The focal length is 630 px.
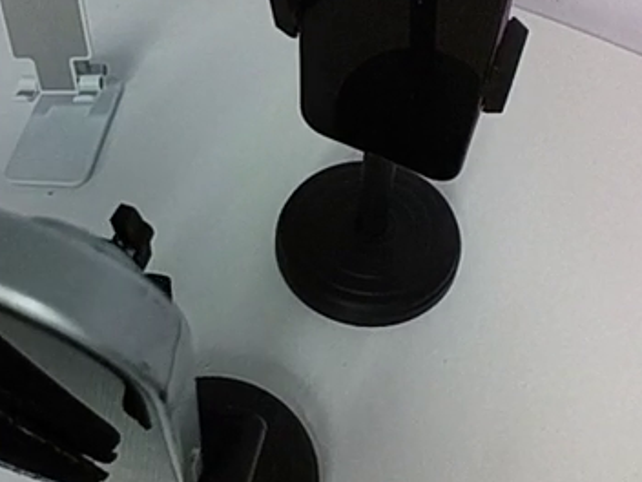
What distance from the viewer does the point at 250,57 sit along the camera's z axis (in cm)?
48.7

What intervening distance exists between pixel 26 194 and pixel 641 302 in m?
0.416

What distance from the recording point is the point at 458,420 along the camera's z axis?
32.2 cm

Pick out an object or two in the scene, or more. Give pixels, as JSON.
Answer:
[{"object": "phone", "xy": [19, 278]}]

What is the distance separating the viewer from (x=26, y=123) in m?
0.437

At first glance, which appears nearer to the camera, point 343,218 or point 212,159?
point 343,218

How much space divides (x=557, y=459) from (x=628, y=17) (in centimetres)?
41.4

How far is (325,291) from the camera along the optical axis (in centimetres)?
35.3

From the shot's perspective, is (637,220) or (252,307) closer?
(252,307)

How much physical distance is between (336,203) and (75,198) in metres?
0.176

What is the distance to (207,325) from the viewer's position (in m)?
0.350

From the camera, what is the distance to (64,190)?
40.5 centimetres

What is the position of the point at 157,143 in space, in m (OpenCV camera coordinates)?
(-0.115, -0.070, 0.431)

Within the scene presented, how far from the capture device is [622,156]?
43.2 cm

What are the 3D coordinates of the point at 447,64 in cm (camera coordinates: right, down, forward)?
(4.3, -5.8, 20.2)

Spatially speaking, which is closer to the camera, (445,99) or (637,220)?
(445,99)

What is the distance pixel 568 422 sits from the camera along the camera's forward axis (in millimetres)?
320

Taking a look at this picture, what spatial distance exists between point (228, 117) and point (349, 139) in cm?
21.0
